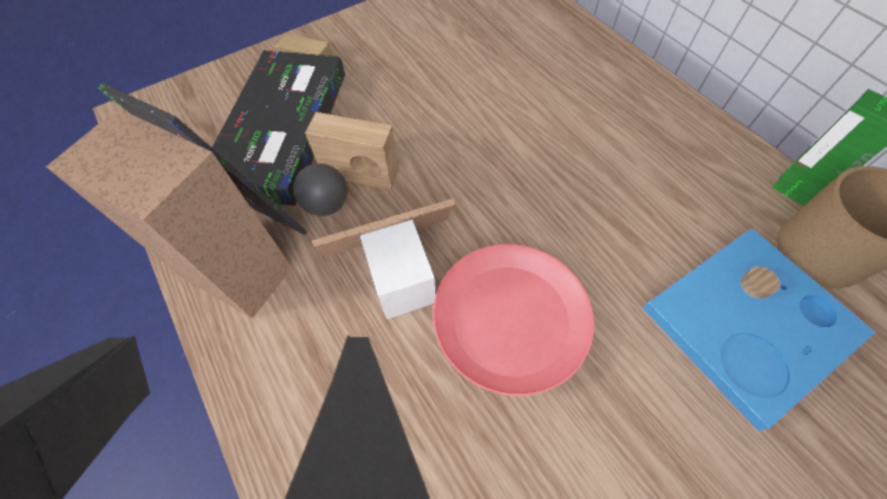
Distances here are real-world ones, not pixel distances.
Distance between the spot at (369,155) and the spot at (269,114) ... 15.3 centimetres
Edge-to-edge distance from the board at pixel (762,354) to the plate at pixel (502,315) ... 5.4 centimetres
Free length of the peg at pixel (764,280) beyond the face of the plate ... 1.2 centimetres
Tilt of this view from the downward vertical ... 29°
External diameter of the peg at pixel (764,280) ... 2.7 centimetres
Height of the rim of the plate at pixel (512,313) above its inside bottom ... 1.3 centimetres
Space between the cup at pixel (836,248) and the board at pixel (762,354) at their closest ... 0.7 centimetres
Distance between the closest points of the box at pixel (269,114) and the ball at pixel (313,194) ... 0.7 centimetres
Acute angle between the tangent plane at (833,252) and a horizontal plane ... 89°
